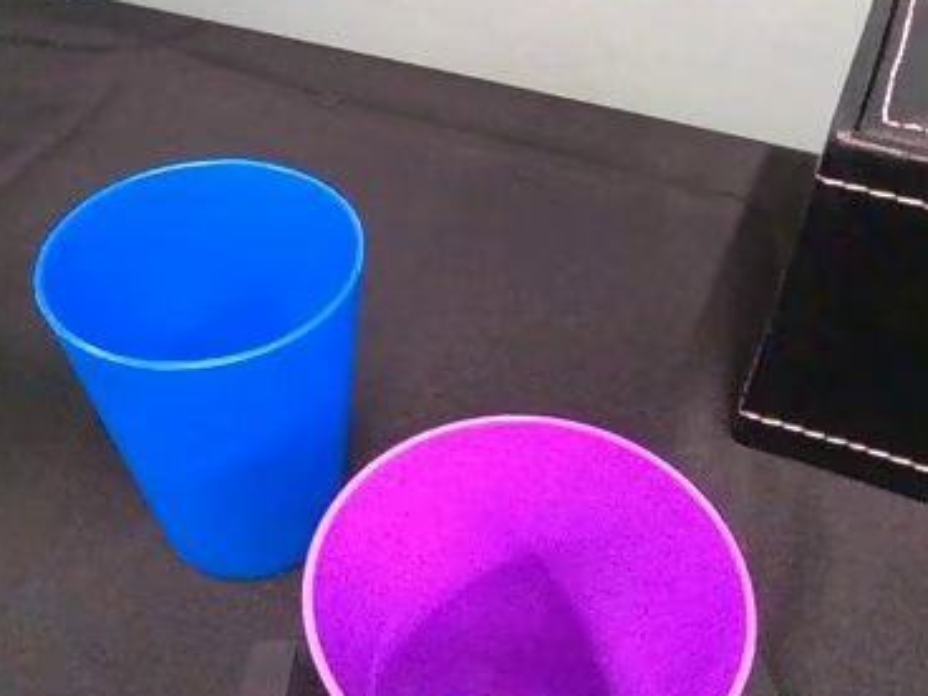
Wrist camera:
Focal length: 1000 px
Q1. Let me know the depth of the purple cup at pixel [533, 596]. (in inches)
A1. I'd say 7.1 inches.

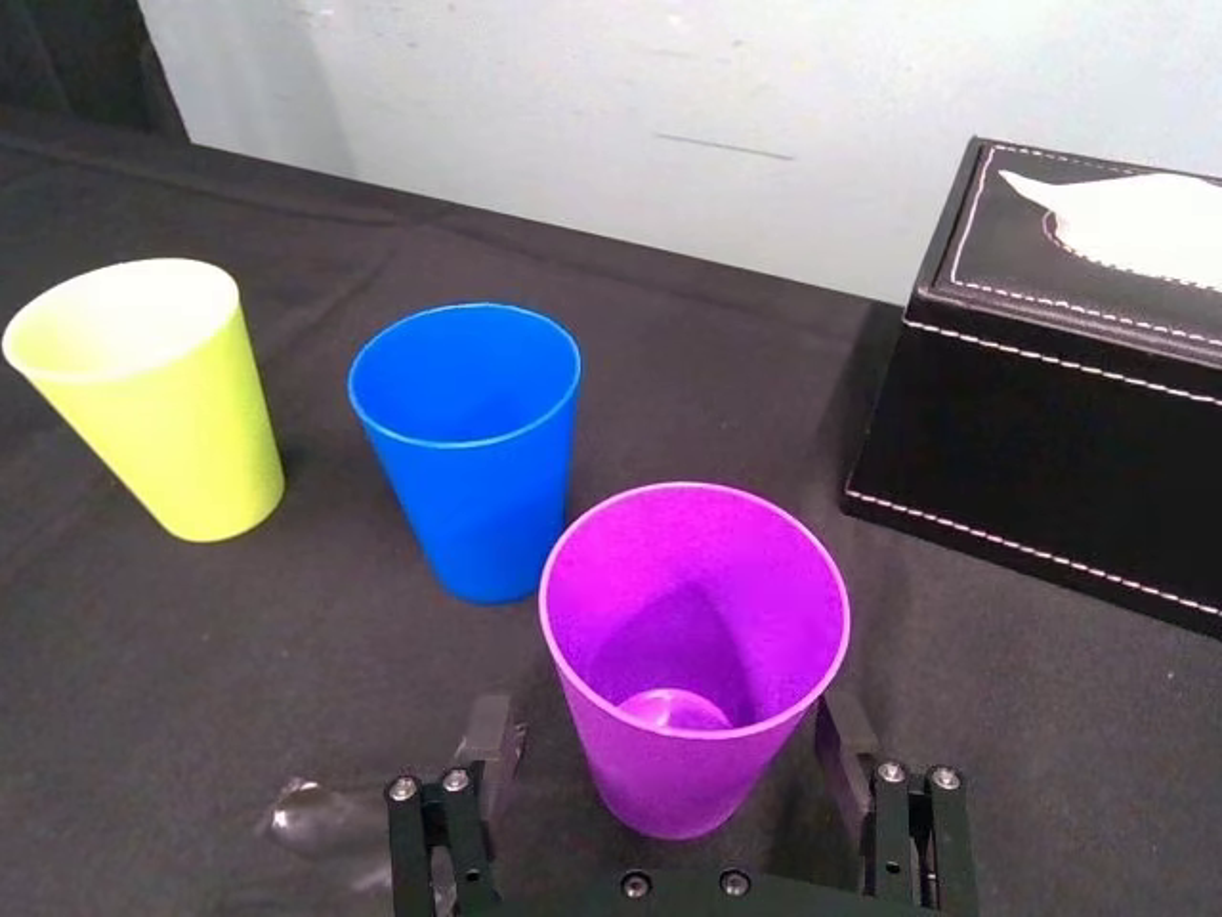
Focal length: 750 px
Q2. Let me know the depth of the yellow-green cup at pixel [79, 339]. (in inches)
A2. I'd say 9.3 inches.

